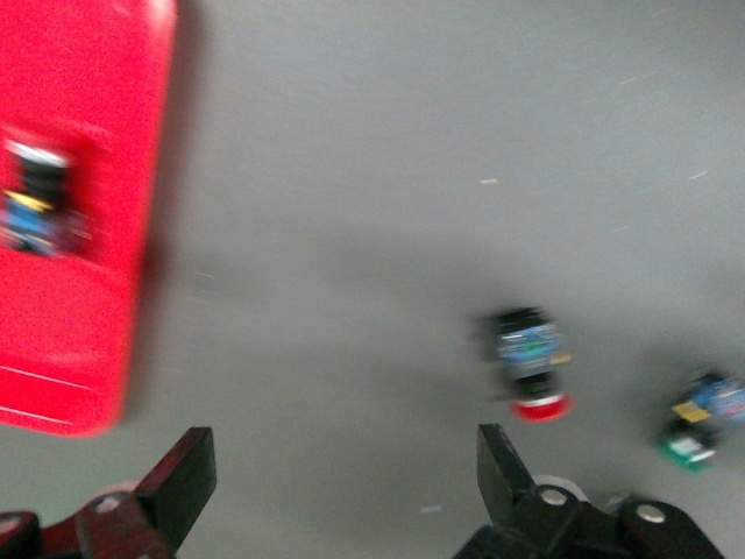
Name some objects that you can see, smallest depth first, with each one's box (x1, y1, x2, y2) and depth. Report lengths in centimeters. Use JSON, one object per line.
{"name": "small toy figure", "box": [1, 142, 71, 256], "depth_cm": 26.8}
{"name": "red plastic tray", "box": [0, 0, 176, 436], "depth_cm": 27.6}
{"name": "small toy figure", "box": [491, 307, 572, 422], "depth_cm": 31.6}
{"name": "small toy figure", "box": [660, 367, 745, 472], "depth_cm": 34.1}

